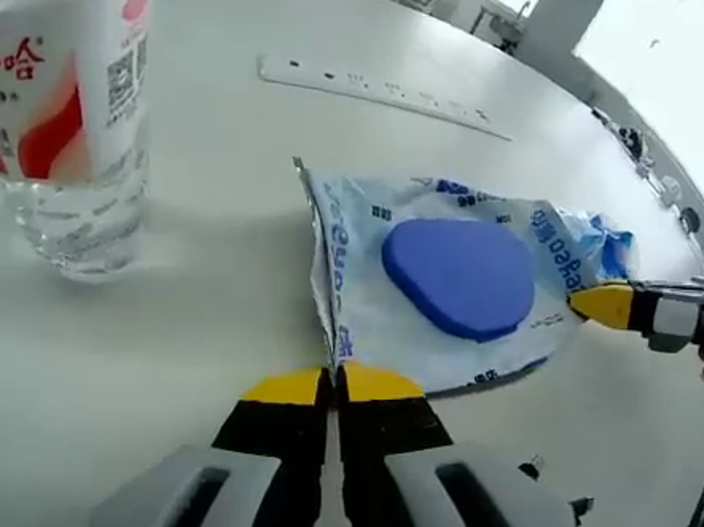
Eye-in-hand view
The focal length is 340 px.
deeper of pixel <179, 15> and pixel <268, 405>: pixel <179, 15>
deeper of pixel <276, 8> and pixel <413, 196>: pixel <276, 8>
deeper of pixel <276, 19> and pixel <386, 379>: pixel <276, 19>
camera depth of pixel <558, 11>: 70 in
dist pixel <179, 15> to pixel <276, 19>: 5 in
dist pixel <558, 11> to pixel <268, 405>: 125 in
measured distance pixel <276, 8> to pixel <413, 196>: 14 in
